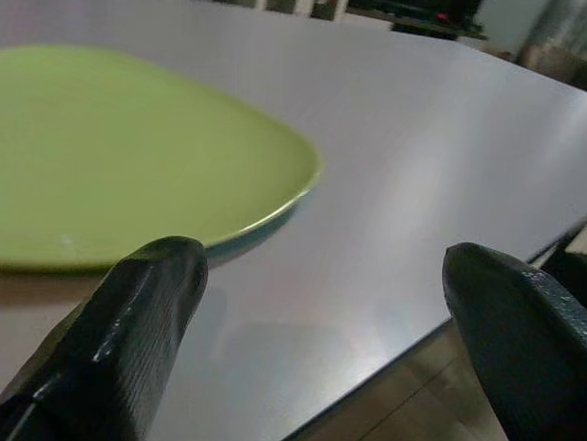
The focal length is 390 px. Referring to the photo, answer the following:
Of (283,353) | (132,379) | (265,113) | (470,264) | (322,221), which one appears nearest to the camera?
(132,379)

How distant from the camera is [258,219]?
163mm

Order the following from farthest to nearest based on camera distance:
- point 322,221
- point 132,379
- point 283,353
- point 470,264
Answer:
point 322,221, point 283,353, point 470,264, point 132,379

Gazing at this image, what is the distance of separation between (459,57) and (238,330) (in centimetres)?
88.0

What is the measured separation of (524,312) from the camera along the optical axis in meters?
0.070

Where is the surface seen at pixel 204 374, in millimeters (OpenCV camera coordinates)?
(-26, 44, 113)

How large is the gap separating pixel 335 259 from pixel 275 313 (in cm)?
4.5

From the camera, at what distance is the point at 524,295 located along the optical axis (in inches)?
2.80

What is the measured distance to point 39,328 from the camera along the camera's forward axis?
0.357 feet

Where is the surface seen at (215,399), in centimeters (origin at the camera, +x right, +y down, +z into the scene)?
(-2.1, 4.9, 10.7)

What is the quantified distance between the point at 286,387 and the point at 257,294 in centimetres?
3.7

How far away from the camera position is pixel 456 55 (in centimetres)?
84.5

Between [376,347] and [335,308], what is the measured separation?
0.81 inches

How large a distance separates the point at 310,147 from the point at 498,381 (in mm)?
186

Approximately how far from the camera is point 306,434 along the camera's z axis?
11.0cm

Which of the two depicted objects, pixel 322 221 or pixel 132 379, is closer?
pixel 132 379

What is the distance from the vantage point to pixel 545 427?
2.56 inches

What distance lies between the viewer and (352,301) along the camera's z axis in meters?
0.157

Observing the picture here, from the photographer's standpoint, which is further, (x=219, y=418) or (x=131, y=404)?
(x=219, y=418)

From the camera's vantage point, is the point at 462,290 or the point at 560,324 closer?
the point at 560,324

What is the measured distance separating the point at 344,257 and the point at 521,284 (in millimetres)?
107

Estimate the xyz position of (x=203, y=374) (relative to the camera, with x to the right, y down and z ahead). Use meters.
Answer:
(-0.026, 0.044, 0.112)

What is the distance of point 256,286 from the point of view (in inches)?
5.77
